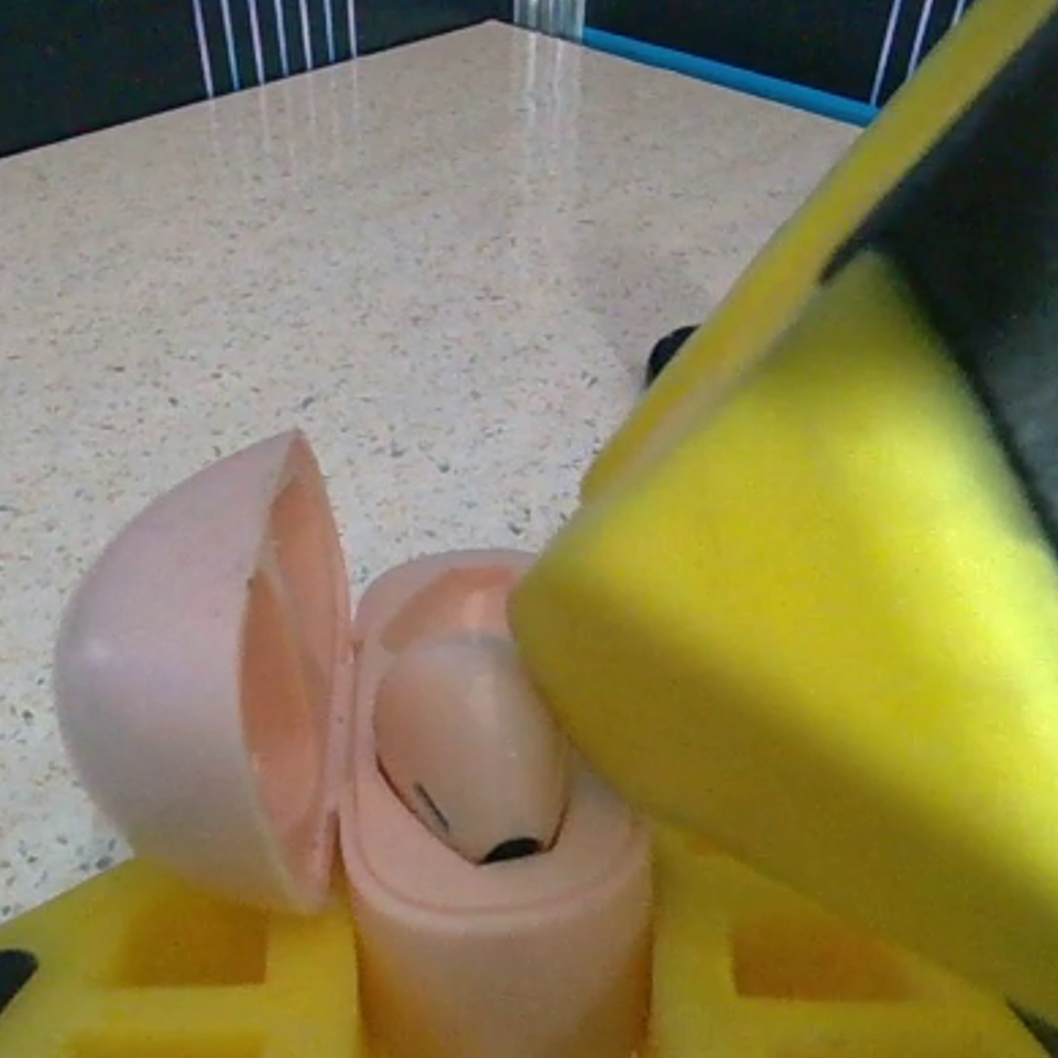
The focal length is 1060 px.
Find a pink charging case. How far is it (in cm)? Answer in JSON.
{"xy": [218, 675], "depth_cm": 5.9}
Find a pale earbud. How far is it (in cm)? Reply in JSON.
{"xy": [469, 743], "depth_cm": 6.5}
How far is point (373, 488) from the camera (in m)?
0.336
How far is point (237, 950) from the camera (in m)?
0.068
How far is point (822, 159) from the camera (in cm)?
56.0
